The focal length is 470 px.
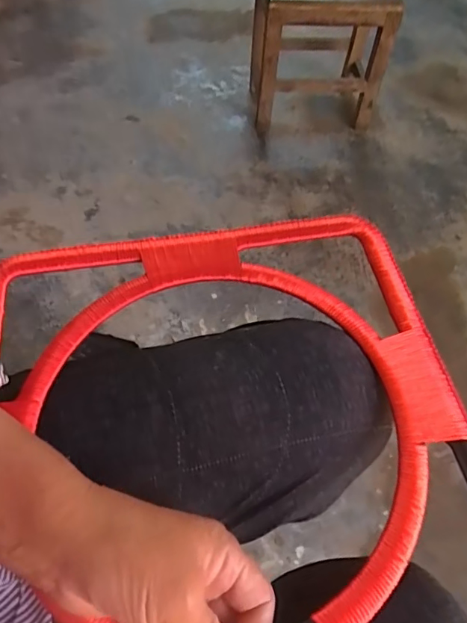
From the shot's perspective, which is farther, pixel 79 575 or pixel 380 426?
pixel 380 426

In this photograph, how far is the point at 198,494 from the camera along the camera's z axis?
310 millimetres

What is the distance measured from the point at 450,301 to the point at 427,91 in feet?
2.155

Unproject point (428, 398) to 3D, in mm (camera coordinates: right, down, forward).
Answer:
(135, 60, 321)

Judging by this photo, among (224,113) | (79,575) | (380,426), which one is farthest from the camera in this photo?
(224,113)

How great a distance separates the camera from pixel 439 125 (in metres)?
1.133

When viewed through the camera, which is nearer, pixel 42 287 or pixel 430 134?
pixel 42 287

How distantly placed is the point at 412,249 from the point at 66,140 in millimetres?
789

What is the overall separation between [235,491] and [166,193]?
803 mm

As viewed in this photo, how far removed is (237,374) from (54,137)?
95.4cm

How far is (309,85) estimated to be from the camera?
3.559 ft

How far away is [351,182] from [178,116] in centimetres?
44.2

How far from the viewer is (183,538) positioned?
0.799 feet

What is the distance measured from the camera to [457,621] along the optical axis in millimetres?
319

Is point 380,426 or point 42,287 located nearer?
point 380,426

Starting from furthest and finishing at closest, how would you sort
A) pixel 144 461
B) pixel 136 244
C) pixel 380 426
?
pixel 136 244 → pixel 380 426 → pixel 144 461

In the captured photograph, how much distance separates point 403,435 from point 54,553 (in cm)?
21.9

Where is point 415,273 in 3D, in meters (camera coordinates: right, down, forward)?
(0.361, -0.076, 0.912)

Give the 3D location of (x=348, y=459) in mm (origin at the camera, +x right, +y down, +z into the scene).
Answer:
(79, 102, 322)

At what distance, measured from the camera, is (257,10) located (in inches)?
38.40

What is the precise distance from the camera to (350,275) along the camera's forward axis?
90.1 cm

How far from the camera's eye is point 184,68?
46.91 inches

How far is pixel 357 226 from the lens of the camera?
1.321 ft
